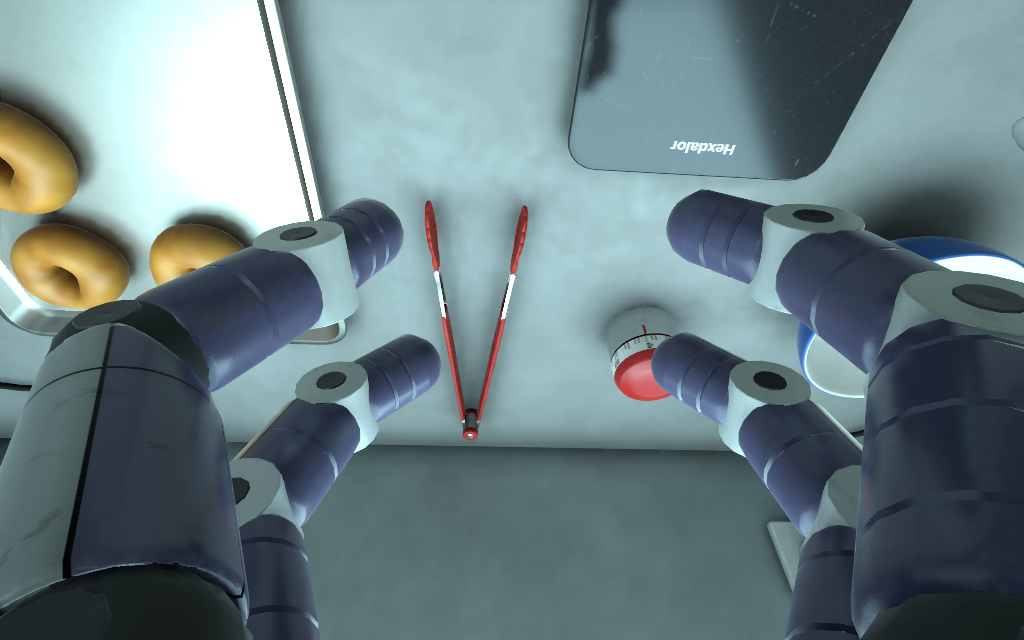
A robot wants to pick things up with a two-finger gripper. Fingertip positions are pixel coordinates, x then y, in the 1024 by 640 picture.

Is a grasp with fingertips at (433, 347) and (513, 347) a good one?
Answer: Yes

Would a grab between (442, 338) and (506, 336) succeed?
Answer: Yes

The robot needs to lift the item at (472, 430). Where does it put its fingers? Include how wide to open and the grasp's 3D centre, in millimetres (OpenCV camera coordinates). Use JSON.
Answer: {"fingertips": [[438, 345], [508, 346]], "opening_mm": 63, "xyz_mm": [-35, 24, 459]}

